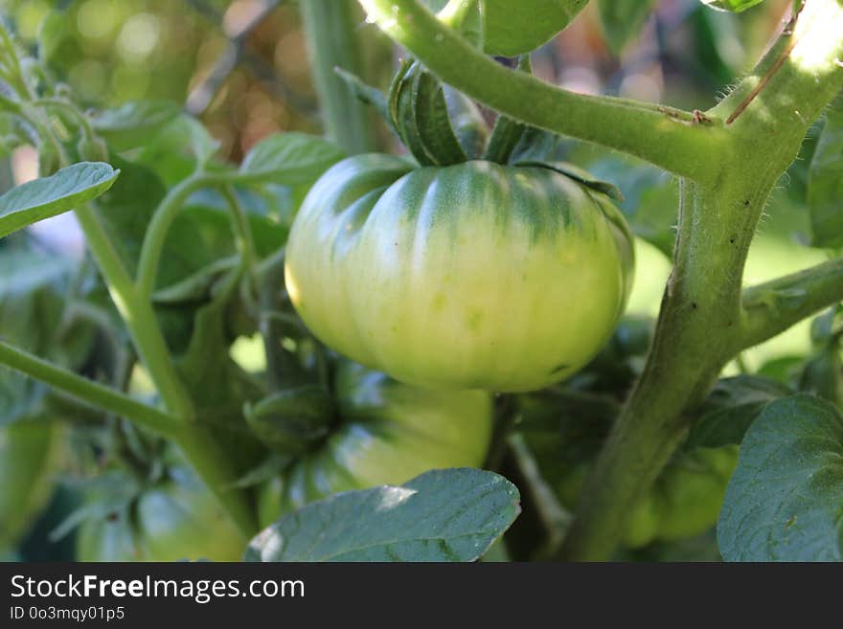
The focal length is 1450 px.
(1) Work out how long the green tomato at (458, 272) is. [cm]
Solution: Roughly 7.5cm
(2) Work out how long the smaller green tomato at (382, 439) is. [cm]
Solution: Roughly 6.5cm
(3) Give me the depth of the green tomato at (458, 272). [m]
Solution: Roughly 0.310m
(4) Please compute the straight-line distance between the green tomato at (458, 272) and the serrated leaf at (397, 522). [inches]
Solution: Roughly 2.2in
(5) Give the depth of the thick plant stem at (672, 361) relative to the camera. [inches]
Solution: Roughly 13.3in
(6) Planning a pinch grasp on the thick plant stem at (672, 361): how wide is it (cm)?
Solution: Roughly 1.6cm
